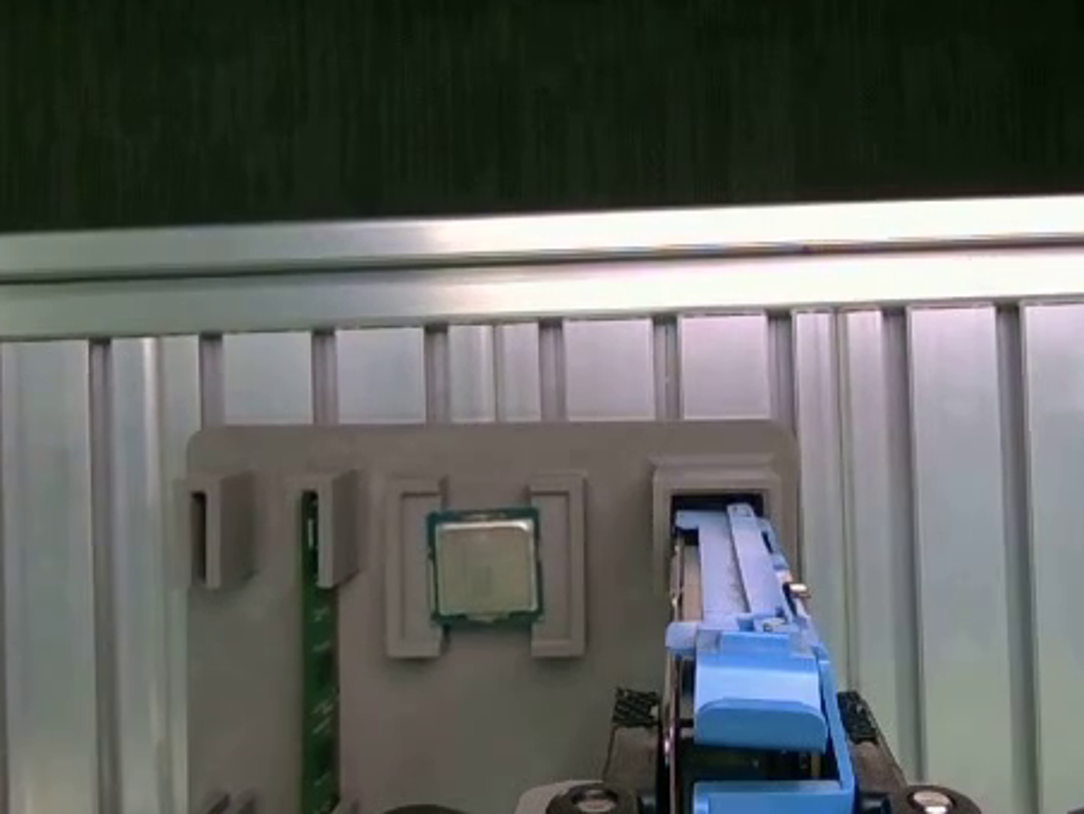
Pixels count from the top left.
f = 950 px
Input: How wide must the gripper open to fit around the processor chip at x=486, y=568?
Output: Something like 3.6 centimeters.
Input: What distance is the memory stick at x=314, y=678 from the camera at?
Output: That's 30.0 centimeters.
Input: Who's farther from the camera here, the rail at x=745, y=678 or the holder block at x=257, y=702?
Output: the holder block
Input: Let me know the depth of the processor chip at x=486, y=568.
Output: Somewhere near 30.7 centimeters.
